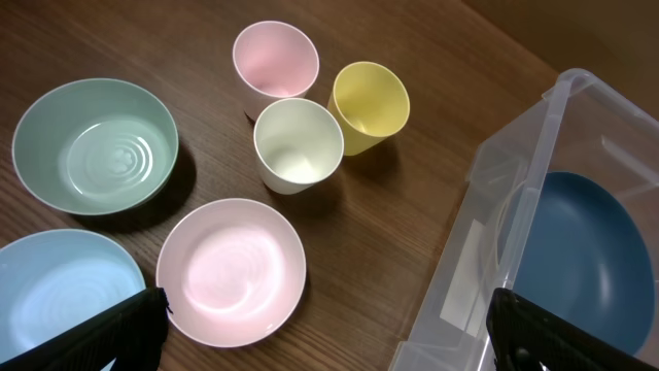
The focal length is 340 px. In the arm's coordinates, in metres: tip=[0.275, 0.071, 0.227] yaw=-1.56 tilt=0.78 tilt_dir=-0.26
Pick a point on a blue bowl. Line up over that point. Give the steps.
Blue bowl: at (69, 272)
Going straight down, the gripper lands at: (263, 290)
Gap right in the picture: about -0.163 m
Gap up in the picture: about 0.012 m
Picture right, in the arm's axes = (cos(yaw), sin(yaw)) = (cos(-1.56), sin(-1.56)) = (0.011, -1.000)
Picture up, in the arm's axes = (-sin(yaw), cos(yaw)) = (1.000, 0.011)
Move = gap right * picture right + gap up * picture up = -0.163 * (0.011, -1.000) + 0.012 * (1.000, 0.011) = (0.010, 0.163) m
Goal = tip + move = (0.275, 0.071) + (0.010, 0.163) = (0.285, 0.234) m
Length of the move = sqrt(0.010^2 + 0.163^2) = 0.163 m
Lined up to begin with (within 0.02 m)? 0.163 >= 0.02, so no
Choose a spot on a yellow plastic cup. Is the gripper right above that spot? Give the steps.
Yellow plastic cup: at (369, 99)
Going straight down, the gripper lands at: (263, 290)
Gap right in the picture: about 0.095 m
Gap up in the picture: about 0.198 m
Picture right, in the arm's axes = (cos(yaw), sin(yaw)) = (cos(-1.56), sin(-1.56)) = (0.011, -1.000)
Picture up, in the arm's axes = (-sin(yaw), cos(yaw)) = (1.000, 0.011)
Move = gap right * picture right + gap up * picture up = 0.095 * (0.011, -1.000) + 0.198 * (1.000, 0.011) = (0.199, -0.093) m
Goal = tip + move = (0.275, 0.071) + (0.199, -0.093) = (0.474, -0.022) m
Length of the move = sqrt(0.199^2 + (-0.093)^2) = 0.220 m
Lined up (within 0.02 m)? 0.220 >= 0.02, so no
